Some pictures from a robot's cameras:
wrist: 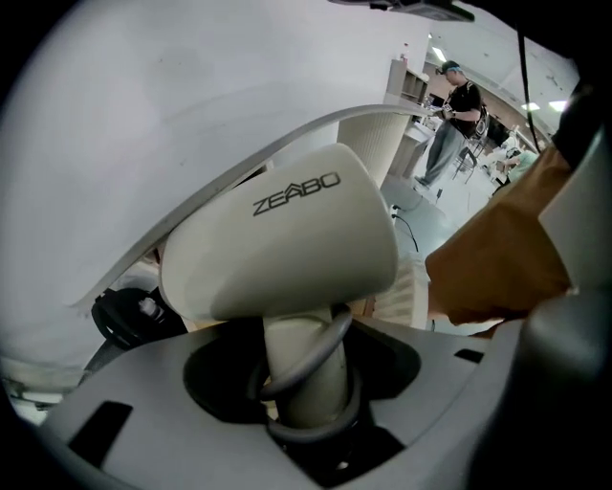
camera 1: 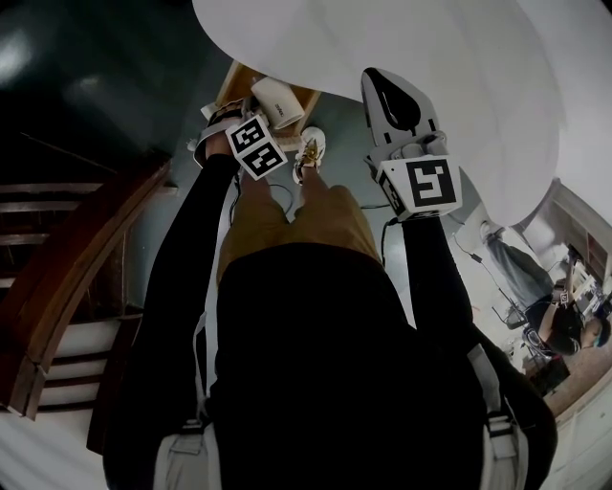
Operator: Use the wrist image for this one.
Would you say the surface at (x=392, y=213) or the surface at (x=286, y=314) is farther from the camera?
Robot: the surface at (x=392, y=213)
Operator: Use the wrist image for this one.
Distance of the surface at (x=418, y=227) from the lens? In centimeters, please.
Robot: about 78.3cm
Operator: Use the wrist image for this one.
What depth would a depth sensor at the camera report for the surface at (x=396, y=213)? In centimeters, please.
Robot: about 81.2cm
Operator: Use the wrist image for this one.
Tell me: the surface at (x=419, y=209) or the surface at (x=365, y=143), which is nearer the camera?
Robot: the surface at (x=365, y=143)
